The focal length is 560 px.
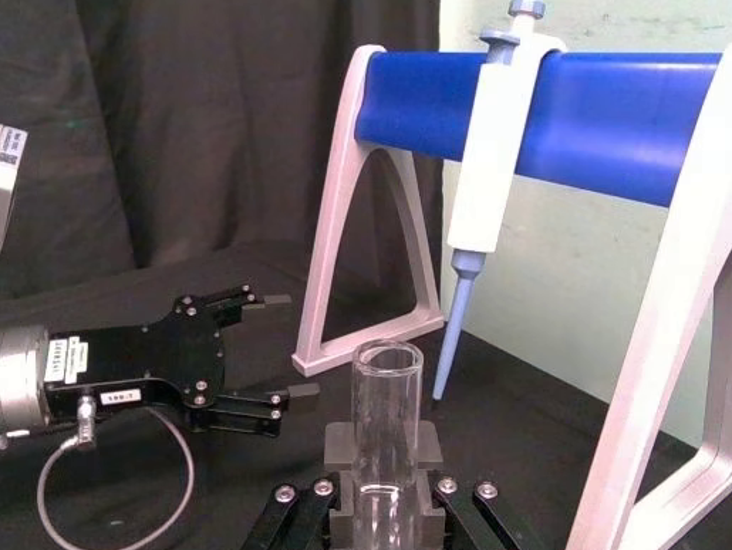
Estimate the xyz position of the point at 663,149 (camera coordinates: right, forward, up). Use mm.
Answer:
(137, 264, 58)

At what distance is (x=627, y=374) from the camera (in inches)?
10.72

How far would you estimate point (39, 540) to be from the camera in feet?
1.119

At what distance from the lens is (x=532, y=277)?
2.847 ft

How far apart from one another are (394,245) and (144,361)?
66.8 centimetres

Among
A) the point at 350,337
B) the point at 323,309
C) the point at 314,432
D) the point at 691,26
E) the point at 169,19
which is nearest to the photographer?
the point at 314,432

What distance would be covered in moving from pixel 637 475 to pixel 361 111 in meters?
0.313

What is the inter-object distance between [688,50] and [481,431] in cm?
47.8

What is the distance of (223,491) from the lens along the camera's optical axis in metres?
0.381

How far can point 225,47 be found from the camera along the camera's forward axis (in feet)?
2.310

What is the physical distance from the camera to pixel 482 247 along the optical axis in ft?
1.055

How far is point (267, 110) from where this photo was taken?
762mm

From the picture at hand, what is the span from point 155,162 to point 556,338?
0.634 m

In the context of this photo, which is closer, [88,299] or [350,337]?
[350,337]

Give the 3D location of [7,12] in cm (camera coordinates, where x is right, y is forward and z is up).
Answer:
(-37.3, 55.4, 27.4)

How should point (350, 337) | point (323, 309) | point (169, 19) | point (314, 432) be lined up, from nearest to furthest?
point (314, 432), point (323, 309), point (350, 337), point (169, 19)

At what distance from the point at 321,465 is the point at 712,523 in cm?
25.3

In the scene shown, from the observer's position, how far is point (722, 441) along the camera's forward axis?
1.204ft

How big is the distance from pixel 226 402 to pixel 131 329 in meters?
0.075

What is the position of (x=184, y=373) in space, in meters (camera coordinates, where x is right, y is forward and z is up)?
(-0.104, 0.315, -0.056)

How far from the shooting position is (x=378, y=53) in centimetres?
42.8

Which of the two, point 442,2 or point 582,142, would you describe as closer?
point 582,142

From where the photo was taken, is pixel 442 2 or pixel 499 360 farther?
pixel 442 2
